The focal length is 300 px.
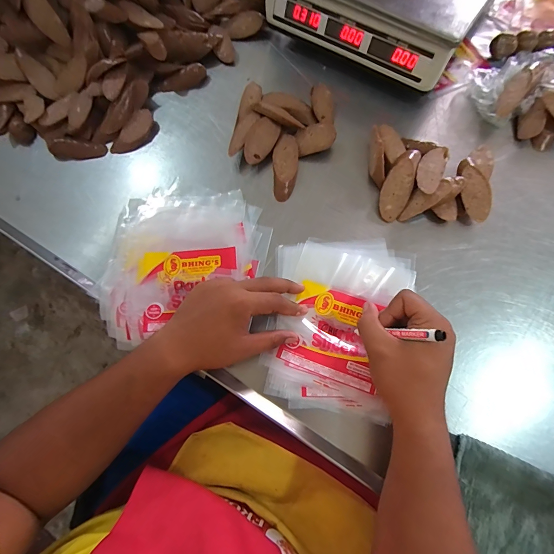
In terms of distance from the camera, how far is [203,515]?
0.913ft

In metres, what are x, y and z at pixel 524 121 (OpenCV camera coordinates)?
(0.381, -0.240, 0.468)

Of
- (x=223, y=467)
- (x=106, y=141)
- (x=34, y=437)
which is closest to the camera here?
(x=34, y=437)

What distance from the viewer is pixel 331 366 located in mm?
376

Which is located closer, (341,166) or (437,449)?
(437,449)

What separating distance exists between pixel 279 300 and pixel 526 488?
0.33m

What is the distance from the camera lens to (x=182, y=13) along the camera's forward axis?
0.55 meters

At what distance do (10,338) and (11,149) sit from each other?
1.03 metres

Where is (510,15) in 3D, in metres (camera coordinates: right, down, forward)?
(0.421, -0.472, 0.548)

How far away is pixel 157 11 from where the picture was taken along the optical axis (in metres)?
0.53

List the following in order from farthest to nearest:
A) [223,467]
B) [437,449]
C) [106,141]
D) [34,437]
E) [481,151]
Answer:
1. [106,141]
2. [481,151]
3. [223,467]
4. [34,437]
5. [437,449]

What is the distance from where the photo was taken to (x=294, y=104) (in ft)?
1.63

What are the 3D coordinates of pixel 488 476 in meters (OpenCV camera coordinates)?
(0.232, 0.219, 0.333)

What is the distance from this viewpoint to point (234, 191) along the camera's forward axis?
0.46 metres

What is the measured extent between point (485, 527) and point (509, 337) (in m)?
0.21

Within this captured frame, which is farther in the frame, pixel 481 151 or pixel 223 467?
pixel 481 151

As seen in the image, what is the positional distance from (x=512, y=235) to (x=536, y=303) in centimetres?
9.7

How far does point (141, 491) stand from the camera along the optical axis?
30.9 cm

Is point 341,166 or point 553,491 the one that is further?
point 341,166

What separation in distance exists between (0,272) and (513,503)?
1766 millimetres

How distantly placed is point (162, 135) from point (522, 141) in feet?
1.88

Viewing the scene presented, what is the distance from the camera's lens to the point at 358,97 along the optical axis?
51.9 centimetres

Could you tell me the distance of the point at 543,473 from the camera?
0.32 meters
